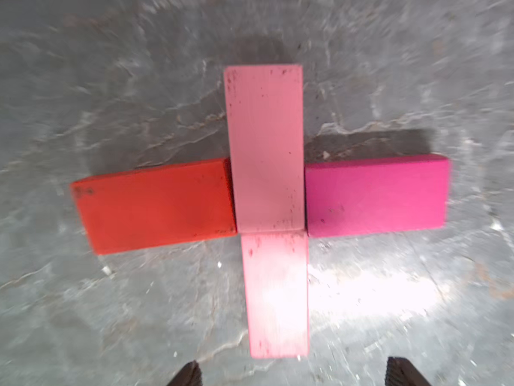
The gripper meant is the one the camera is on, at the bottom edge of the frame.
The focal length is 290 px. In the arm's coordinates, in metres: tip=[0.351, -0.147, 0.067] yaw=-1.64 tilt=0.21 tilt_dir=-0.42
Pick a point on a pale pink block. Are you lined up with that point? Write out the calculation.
Pale pink block: pixel (275, 293)
Spot straight below the gripper: (289, 311)
Offset right in the picture ≈ -0.007 m
Offset up in the picture ≈ 0.010 m
Picture right, in the arm's axes = (cos(yaw), sin(yaw)) = (cos(-1.64), sin(-1.64)) = (-0.069, -0.998)
Picture up, in the arm's axes = (-sin(yaw), cos(yaw)) = (0.998, -0.069)
Move = offset right · picture right + offset up · picture up = -0.007 · (-0.069, -0.998) + 0.010 · (0.998, -0.069) = (0.010, 0.006) m
Goal = tip + move = (0.351, -0.147) + (0.010, 0.006) = (0.361, -0.141) m
Distance to move = √(0.010² + 0.006²) = 0.012 m
Lined up (within 0.02 m)? 0.012 < 0.02, so yes
